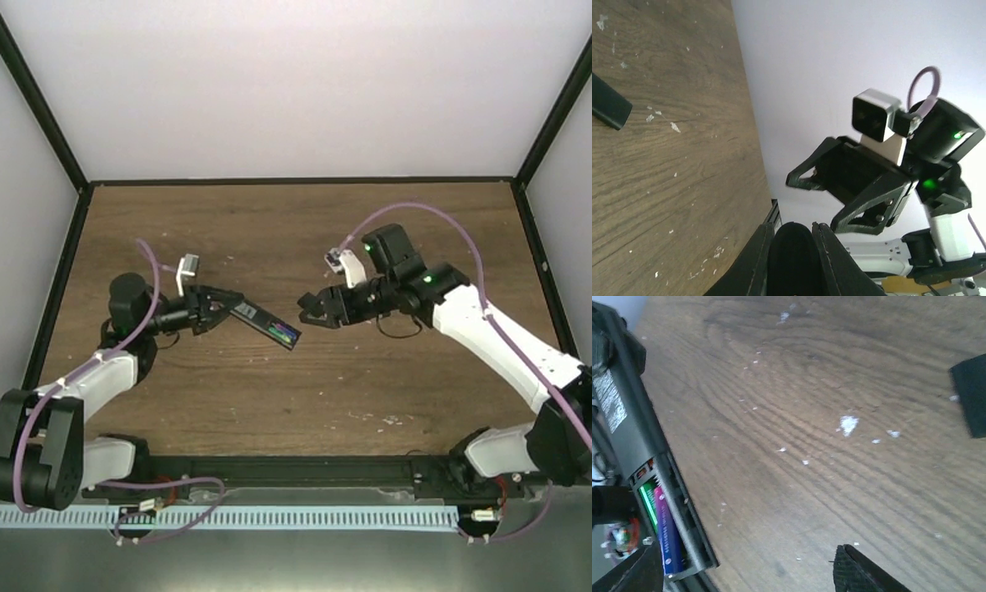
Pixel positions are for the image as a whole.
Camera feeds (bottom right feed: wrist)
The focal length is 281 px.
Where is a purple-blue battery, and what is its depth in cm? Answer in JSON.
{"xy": [671, 536], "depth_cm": 13.3}
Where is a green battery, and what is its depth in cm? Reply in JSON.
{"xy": [646, 502], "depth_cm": 14.6}
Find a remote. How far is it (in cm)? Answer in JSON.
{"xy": [635, 425], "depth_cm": 14.2}
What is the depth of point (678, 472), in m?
0.14
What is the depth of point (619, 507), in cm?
44.1
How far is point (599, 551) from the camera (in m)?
0.55
